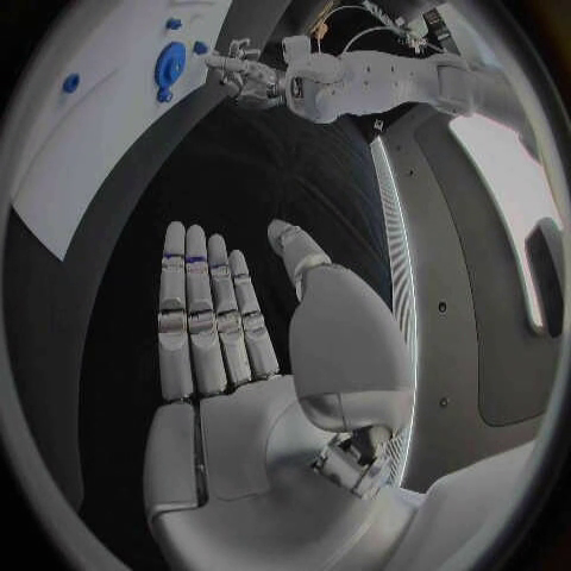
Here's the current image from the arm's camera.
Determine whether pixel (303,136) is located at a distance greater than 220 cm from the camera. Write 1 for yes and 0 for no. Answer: 0
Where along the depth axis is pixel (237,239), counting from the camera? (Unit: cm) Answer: 66.7 cm or so.
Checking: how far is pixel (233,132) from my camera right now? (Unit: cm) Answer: 76.2 cm, roughly.
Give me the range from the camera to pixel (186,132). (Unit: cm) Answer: Approximately 29.4 cm.
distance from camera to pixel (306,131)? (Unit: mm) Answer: 1137 mm, roughly.
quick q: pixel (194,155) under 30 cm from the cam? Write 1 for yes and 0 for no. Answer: 0
